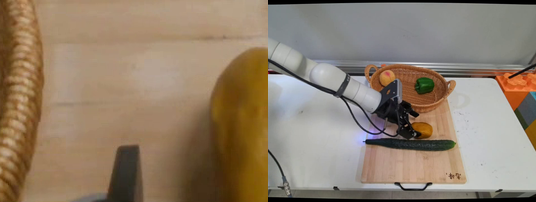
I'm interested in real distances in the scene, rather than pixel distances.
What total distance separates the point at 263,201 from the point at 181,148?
7.0 centimetres

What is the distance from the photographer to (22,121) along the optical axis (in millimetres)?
175

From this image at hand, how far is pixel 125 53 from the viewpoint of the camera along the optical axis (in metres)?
0.277

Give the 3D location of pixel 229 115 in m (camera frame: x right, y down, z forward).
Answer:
(0.034, 0.005, 0.211)

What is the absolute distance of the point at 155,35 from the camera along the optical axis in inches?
11.08

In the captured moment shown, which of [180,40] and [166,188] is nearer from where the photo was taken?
[166,188]

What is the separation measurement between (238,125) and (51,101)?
0.096 meters

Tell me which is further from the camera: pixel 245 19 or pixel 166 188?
pixel 245 19

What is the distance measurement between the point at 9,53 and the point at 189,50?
0.358 feet

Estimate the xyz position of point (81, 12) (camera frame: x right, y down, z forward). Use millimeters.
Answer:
(-26, -44, 291)

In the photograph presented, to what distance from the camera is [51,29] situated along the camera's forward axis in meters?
0.287

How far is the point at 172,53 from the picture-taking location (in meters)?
0.276

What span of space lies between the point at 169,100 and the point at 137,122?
0.058 feet

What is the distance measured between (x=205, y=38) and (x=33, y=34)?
0.363 ft

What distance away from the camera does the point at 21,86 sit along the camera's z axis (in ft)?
0.588

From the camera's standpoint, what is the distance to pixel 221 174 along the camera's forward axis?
20.5 cm

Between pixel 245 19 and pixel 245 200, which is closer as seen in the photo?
pixel 245 200

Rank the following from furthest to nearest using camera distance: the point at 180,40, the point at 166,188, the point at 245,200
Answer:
the point at 180,40 > the point at 166,188 > the point at 245,200

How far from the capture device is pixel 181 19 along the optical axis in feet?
0.936

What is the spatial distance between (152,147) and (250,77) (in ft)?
0.195

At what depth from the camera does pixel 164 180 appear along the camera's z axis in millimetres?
245

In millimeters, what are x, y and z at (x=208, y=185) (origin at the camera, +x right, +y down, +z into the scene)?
(30, 34, 242)

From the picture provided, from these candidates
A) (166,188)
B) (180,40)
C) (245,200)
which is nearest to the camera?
(245,200)
